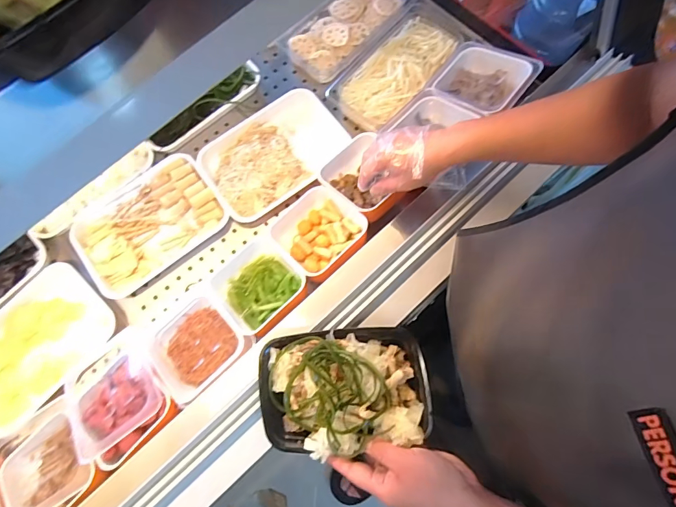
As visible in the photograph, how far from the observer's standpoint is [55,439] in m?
0.661

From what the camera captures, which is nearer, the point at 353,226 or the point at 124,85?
the point at 124,85

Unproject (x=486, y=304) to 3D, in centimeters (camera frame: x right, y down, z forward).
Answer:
(16.4, 5.7, 45.7)

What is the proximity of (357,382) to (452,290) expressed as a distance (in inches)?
6.55

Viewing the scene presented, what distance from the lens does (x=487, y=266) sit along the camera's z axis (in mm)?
454

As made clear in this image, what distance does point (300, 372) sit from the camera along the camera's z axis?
49.9 centimetres

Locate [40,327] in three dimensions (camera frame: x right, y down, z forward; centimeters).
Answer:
(-62.0, 15.5, 76.2)

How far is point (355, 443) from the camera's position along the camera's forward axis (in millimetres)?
468

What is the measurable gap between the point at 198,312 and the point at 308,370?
32.7 centimetres

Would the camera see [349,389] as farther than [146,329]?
No

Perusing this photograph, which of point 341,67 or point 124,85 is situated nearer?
point 124,85

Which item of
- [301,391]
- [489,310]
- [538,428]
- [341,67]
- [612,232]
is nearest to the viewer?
[612,232]

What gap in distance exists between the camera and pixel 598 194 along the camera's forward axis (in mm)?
327

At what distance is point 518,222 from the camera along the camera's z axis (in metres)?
0.413

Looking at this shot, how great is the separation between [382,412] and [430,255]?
0.249 meters

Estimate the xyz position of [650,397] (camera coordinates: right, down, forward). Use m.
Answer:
(0.188, 0.087, 0.256)

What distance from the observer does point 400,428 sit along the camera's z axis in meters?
0.460

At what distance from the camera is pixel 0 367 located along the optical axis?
2.393ft

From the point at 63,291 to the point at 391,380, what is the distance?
2.337 ft

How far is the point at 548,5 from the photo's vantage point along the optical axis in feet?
5.084

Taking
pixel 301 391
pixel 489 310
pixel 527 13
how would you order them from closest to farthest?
pixel 489 310
pixel 301 391
pixel 527 13

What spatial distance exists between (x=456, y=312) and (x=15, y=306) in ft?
2.833

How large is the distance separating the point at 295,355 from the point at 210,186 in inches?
17.86
